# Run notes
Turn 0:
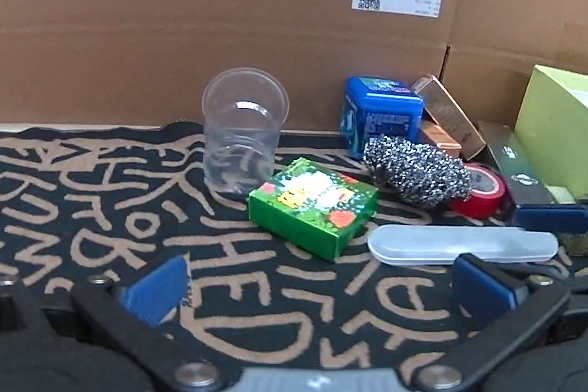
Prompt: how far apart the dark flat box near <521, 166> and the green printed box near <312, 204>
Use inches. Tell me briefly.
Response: Roughly 7.6 inches in a straight line.

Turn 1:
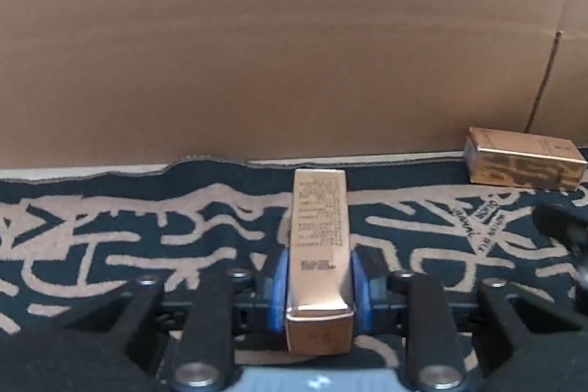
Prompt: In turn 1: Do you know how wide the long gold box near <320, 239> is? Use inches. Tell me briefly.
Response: Probably around 0.8 inches.

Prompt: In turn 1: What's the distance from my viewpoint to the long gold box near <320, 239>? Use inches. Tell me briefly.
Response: Around 5.3 inches.

